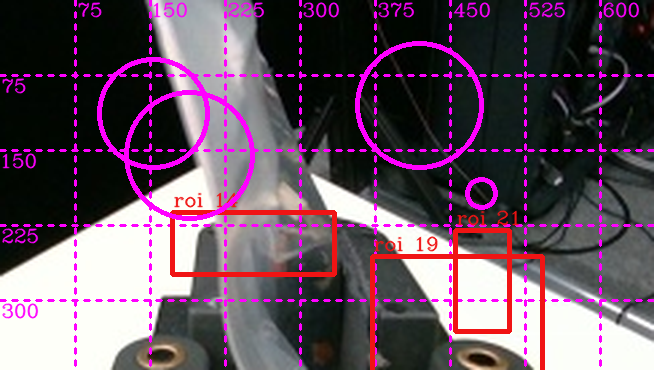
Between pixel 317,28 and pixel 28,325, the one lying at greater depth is pixel 317,28.
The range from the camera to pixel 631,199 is 156 centimeters.
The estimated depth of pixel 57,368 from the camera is 37 centimeters.
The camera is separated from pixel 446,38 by 132 centimeters.
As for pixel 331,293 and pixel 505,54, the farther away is pixel 505,54.
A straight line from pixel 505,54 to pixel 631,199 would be 57 centimeters long.
